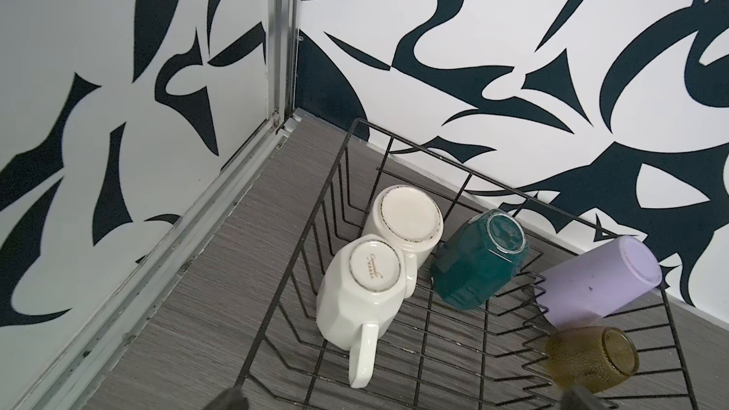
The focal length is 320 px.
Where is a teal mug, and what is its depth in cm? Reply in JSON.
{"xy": [476, 261], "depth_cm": 34.3}
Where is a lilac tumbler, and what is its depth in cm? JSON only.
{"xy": [598, 276], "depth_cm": 38.1}
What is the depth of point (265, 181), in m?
0.444
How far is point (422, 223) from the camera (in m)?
0.347
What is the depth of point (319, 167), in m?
0.488
